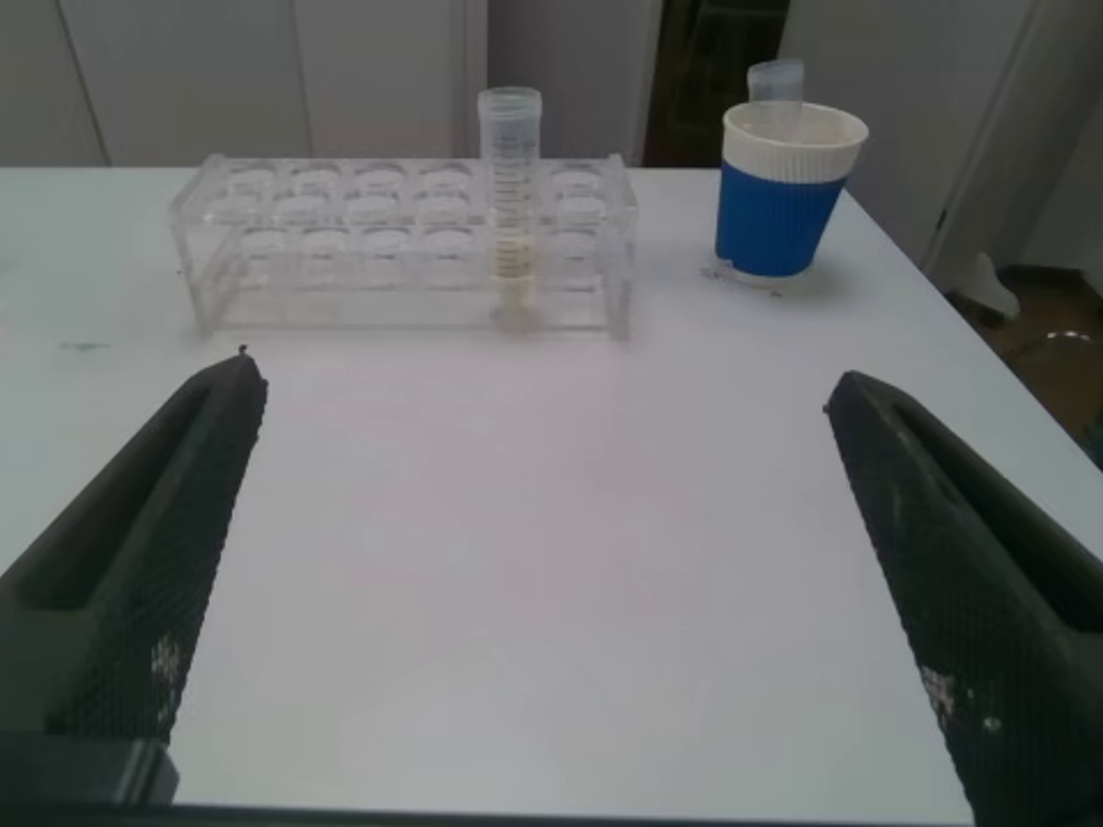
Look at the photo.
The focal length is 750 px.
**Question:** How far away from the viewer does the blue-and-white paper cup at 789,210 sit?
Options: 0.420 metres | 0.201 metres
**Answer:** 0.420 metres

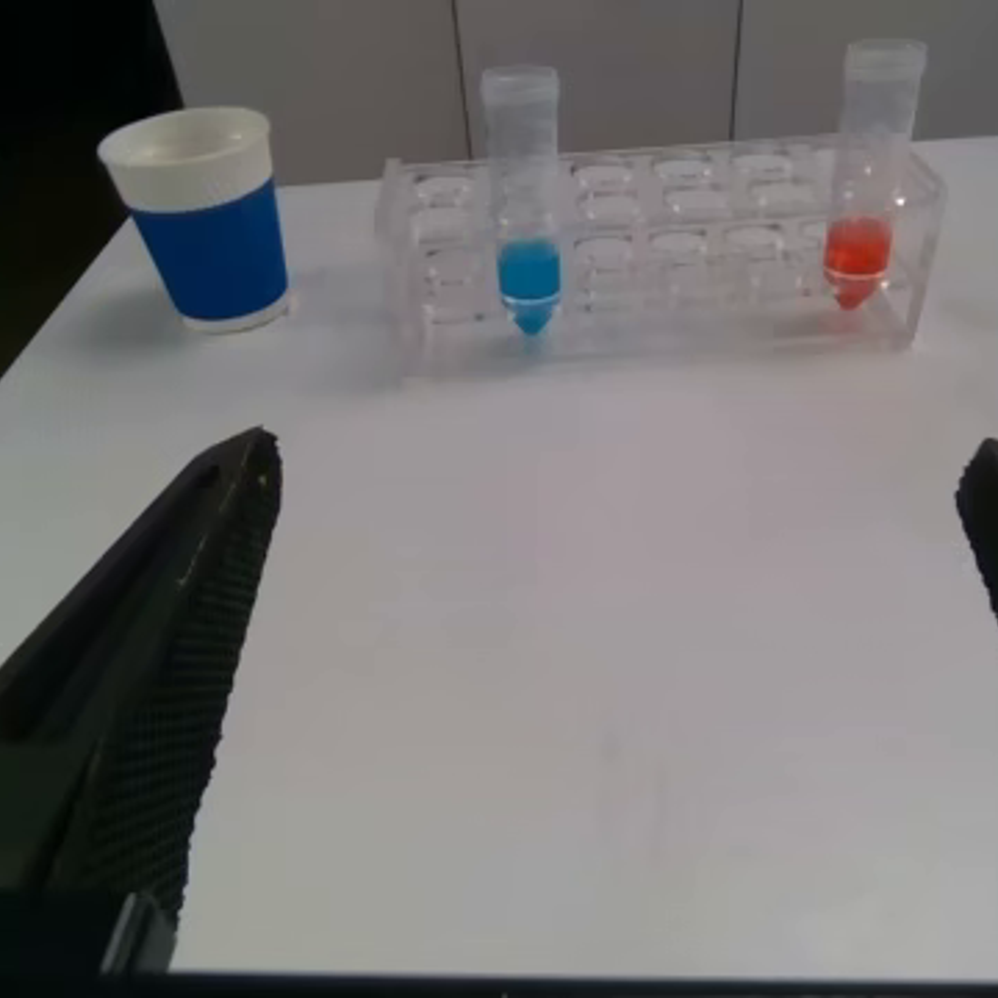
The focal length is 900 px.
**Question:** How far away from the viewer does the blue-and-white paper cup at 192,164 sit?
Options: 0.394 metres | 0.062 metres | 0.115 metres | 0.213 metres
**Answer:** 0.394 metres

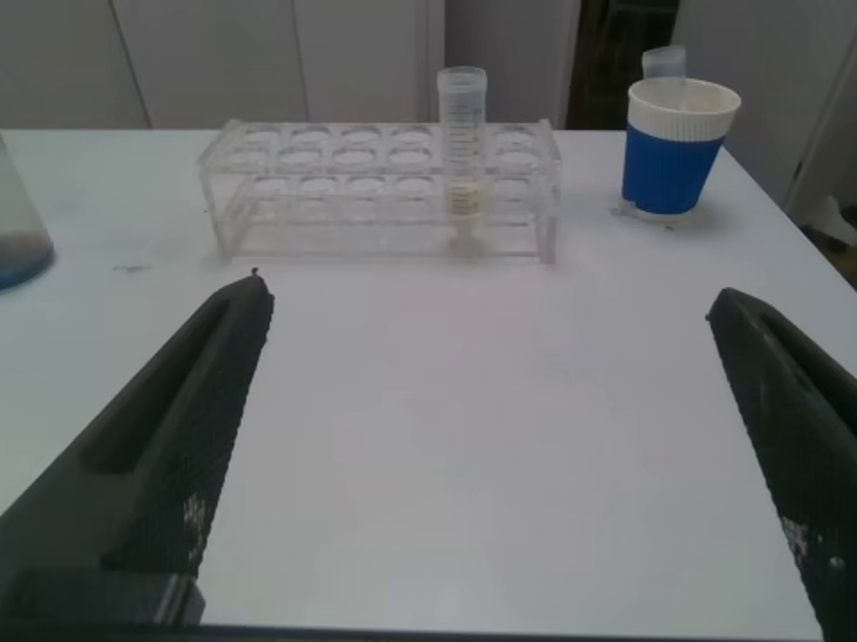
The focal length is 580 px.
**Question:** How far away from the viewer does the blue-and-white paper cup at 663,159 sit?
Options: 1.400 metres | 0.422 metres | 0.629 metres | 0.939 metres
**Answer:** 0.422 metres

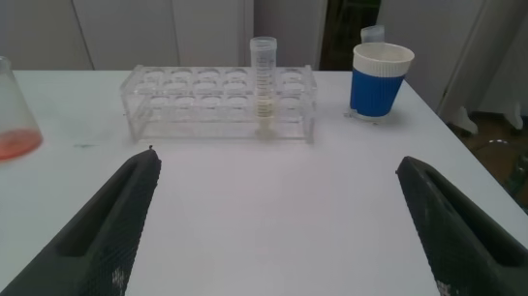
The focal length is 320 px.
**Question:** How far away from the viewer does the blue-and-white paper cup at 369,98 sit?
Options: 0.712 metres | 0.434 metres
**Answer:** 0.434 metres

